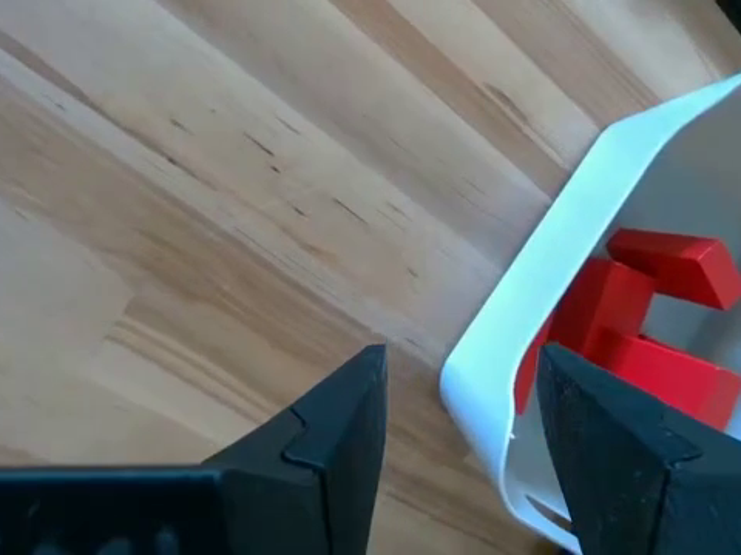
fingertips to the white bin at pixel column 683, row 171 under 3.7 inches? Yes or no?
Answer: No
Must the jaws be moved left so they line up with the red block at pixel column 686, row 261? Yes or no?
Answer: No
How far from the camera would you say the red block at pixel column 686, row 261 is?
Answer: 8.5 inches
